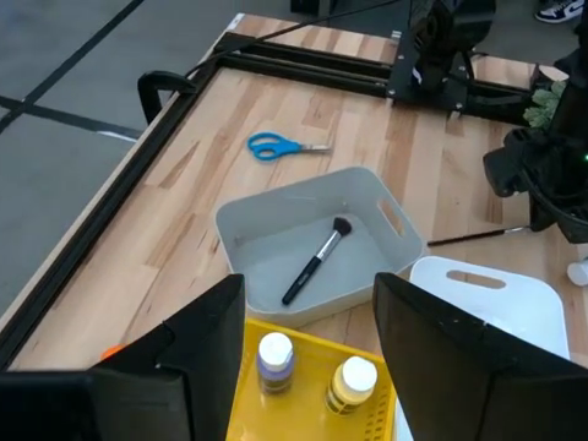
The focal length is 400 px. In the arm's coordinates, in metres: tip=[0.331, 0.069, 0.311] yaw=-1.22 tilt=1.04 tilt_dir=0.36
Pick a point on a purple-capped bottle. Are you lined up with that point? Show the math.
Purple-capped bottle: at (276, 360)
Where the gripper would land if lowered straight down: below the image
Error right in the image ≈ -0.018 m
Error up in the image ≈ 0.062 m
Image right, in the arm's axes = (cos(yaw), sin(yaw)) = (cos(-1.22), sin(-1.22)) = (0.344, -0.939)
Image up, in the arm's axes = (-sin(yaw), cos(yaw)) = (0.939, 0.344)
Move = error right × image right + error up × image up = -0.018 × (0.344, -0.939) + 0.062 × (0.939, 0.344) = (0.052, 0.038) m
Goal = tip + move = (0.331, 0.069) + (0.052, 0.038) = (0.383, 0.107) m
Distance to move = √(0.052² + 0.038²) = 0.064 m
Lined up (within 0.02 m)? 0.064 ≥ 0.02, so no
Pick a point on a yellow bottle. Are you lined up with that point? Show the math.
Yellow bottle: at (352, 382)
Where the gripper would land if lowered straight down: below the image
Error right in the image ≈ 0.041 m
Error up in the image ≈ 0.045 m
Image right, in the arm's axes = (cos(yaw), sin(yaw)) = (cos(-1.22), sin(-1.22)) = (0.344, -0.939)
Image up, in the arm's axes = (-sin(yaw), cos(yaw)) = (0.939, 0.344)
Move = error right × image right + error up × image up = 0.041 × (0.344, -0.939) + 0.045 × (0.939, 0.344) = (0.056, -0.023) m
Goal = tip + move = (0.331, 0.069) + (0.056, -0.023) = (0.387, 0.046) m
Distance to move = √(0.056² + (-0.023)²) = 0.061 m
Lined up (within 0.02 m)? 0.061 ≥ 0.02, so no
